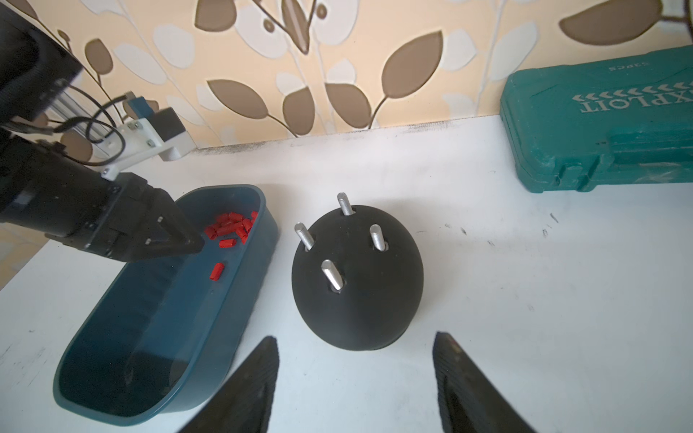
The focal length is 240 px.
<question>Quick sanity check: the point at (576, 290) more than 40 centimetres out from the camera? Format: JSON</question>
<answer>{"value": false}</answer>
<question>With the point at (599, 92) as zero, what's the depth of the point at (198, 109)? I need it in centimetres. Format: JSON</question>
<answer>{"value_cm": 21.5}</answer>
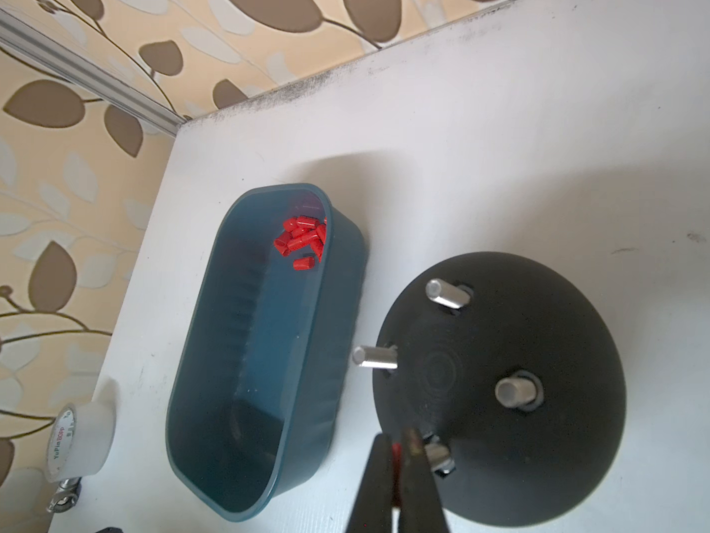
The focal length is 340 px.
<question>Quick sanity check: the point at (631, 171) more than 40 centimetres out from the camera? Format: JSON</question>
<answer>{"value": false}</answer>
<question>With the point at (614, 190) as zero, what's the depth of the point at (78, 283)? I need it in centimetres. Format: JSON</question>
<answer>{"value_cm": 45.9}</answer>
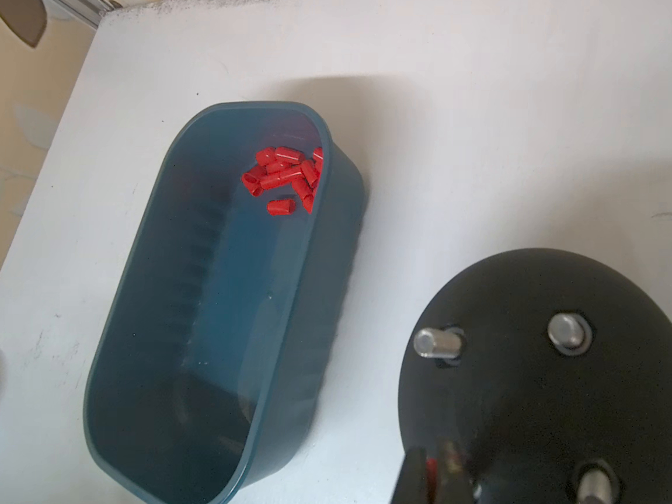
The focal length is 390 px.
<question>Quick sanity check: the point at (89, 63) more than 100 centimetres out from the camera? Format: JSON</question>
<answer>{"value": false}</answer>
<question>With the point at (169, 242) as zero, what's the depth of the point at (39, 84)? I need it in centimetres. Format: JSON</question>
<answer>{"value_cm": 33.1}</answer>
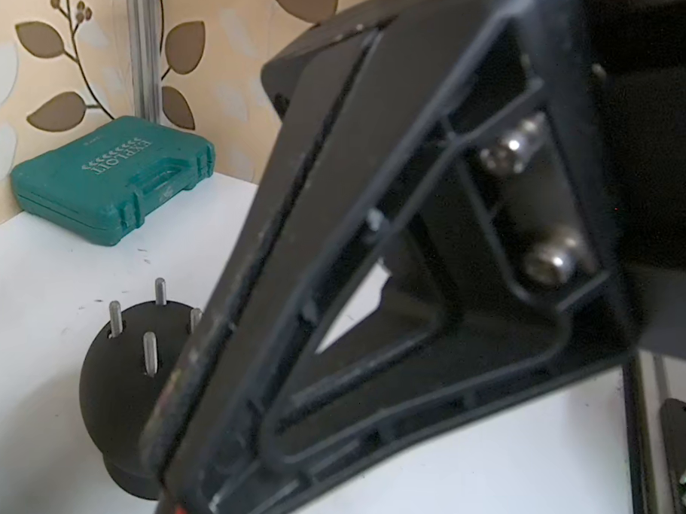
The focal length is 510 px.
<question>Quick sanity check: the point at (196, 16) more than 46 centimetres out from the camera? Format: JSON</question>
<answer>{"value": true}</answer>
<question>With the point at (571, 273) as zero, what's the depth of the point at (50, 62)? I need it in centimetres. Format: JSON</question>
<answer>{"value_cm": 52.8}</answer>
